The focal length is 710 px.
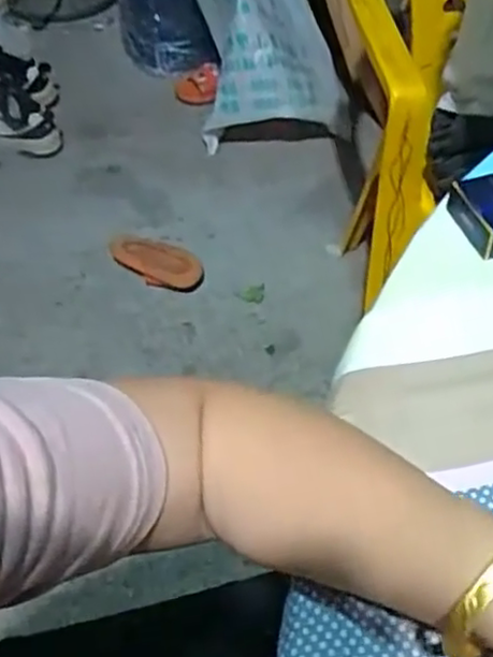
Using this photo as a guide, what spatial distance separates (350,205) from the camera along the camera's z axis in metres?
1.714

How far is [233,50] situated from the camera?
1749 millimetres

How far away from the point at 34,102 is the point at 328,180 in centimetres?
84.8

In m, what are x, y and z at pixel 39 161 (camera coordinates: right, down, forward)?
(-0.530, -0.425, 1.999)

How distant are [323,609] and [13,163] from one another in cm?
189.0

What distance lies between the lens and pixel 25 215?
194.4 centimetres

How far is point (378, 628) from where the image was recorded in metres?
0.309

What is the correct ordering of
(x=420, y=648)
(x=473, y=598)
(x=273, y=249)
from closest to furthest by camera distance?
(x=473, y=598) < (x=420, y=648) < (x=273, y=249)

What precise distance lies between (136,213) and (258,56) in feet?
1.562

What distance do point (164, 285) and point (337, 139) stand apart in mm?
779

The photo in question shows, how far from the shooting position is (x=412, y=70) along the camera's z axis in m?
1.133

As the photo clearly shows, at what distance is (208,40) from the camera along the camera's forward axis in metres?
2.094

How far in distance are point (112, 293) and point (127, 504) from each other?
136.9 centimetres

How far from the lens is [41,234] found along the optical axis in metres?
1.886

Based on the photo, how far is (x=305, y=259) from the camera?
1.680 m

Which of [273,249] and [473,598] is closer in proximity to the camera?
[473,598]

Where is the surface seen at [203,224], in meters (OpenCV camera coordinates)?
(-0.095, -0.241, 1.764)

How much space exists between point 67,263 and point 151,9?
0.924m

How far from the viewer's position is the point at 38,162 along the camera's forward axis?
6.558 feet

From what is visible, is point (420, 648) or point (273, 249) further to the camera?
point (273, 249)

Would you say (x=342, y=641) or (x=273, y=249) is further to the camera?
(x=273, y=249)

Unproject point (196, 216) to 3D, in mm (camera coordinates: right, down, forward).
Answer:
(-114, -265, 1791)

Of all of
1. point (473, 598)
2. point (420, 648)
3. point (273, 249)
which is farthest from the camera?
point (273, 249)
